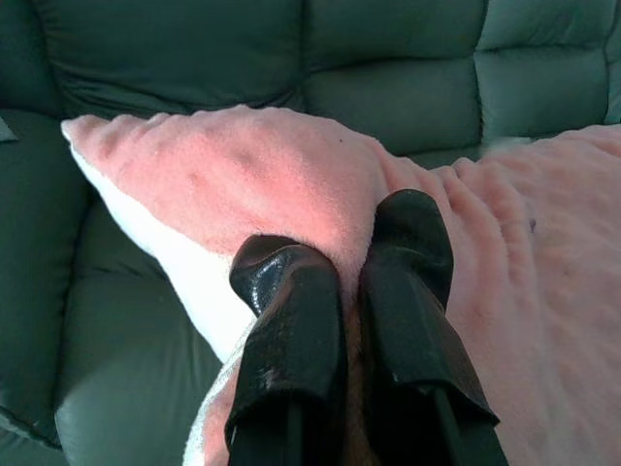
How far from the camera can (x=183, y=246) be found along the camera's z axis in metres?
0.127

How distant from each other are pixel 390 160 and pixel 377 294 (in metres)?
0.073

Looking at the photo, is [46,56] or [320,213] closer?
[320,213]

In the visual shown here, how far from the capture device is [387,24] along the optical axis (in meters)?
0.953

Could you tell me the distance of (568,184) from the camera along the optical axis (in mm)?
166

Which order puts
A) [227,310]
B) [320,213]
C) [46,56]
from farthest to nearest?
[46,56] → [227,310] → [320,213]

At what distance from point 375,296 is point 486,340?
0.049 metres

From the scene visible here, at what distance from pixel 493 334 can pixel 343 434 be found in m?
0.060

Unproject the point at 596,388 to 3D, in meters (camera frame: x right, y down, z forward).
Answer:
(0.076, 0.043, 0.107)

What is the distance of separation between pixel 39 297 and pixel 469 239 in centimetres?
50.6

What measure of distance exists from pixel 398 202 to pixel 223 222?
0.050 metres

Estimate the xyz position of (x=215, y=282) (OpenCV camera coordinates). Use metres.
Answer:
(-0.030, 0.016, 0.121)

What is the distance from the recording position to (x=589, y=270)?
136 millimetres

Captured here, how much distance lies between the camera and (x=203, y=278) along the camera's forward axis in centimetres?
12.5

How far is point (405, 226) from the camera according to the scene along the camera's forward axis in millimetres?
98

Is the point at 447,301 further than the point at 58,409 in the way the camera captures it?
No

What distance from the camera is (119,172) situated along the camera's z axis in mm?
152

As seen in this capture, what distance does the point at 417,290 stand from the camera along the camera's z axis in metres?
0.072

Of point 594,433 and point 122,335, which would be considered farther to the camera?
point 122,335

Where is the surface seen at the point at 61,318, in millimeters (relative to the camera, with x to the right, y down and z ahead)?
(-311, 107, 479)

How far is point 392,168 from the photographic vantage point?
13.0cm

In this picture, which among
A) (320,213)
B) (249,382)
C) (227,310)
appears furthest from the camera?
(227,310)

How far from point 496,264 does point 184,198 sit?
0.100 m
